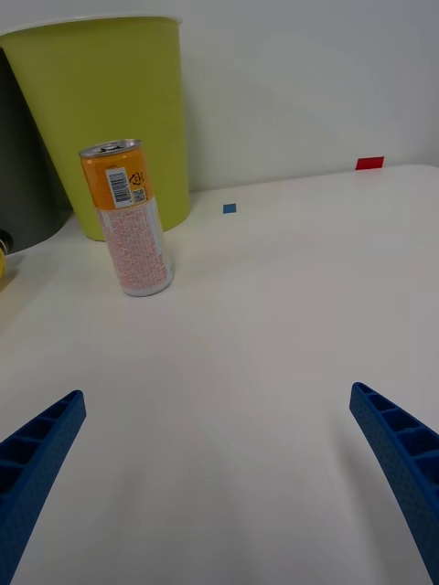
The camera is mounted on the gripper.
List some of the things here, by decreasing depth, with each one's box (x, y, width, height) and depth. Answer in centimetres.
red tape piece: [356, 156, 28, 14]; 59.7 cm
blue tape piece: [223, 203, 14, 11]; 51.7 cm
dark gray bin: [0, 48, 71, 204]; 48.4 cm
yellow-green bin: [0, 16, 189, 223]; 35.9 cm
orange and white can: [80, 140, 93, 156]; 28.1 cm

